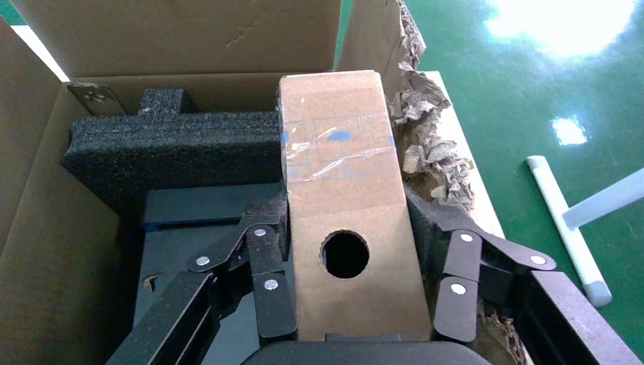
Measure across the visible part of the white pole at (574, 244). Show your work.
Real size ≈ 54.4 cm
Opposite edges: (531, 156), (604, 305)
Size in pixels = √((604 - 531)² + (305 - 156)²) = 166 px
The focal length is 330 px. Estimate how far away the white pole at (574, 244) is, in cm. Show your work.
Depth = focal length · real size / size in pixels = 330 · 54.4 / 166 = 108.1 cm
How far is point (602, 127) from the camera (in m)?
1.42
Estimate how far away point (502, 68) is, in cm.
150.0
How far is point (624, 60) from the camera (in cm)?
160.4
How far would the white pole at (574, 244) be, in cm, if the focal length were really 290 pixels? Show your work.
Depth = focal length · real size / size in pixels = 290 · 54.4 / 166 = 95.0 cm
